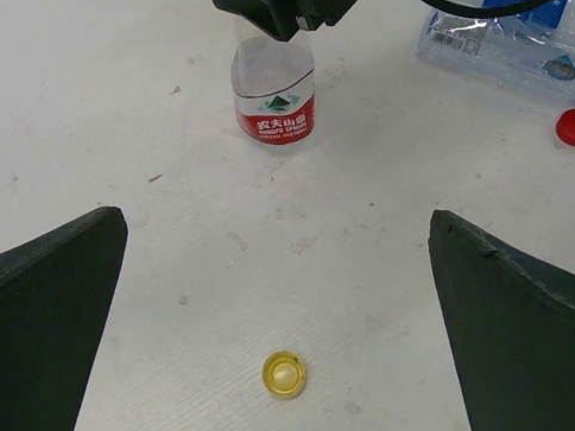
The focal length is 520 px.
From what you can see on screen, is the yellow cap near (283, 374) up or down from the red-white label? down
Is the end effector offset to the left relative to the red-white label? No
